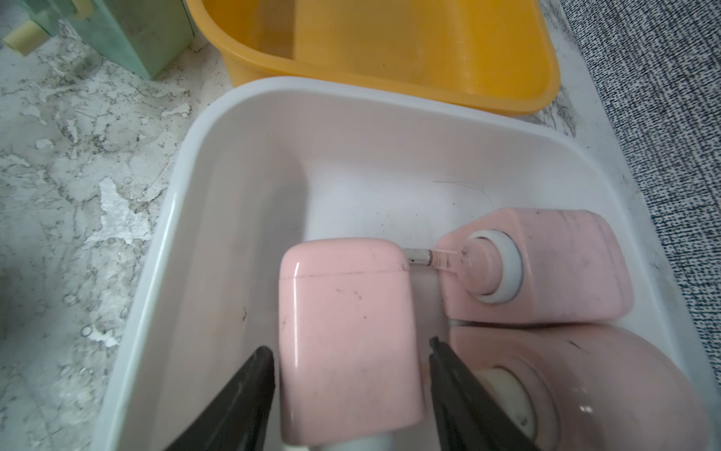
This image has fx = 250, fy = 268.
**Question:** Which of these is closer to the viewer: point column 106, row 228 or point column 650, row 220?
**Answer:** point column 106, row 228

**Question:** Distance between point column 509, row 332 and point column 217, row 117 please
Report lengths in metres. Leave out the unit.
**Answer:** 0.172

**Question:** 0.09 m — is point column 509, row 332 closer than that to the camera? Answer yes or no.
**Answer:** no

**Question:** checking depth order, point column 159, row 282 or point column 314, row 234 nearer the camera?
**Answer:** point column 159, row 282

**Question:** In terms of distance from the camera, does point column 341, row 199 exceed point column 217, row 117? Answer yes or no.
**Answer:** yes

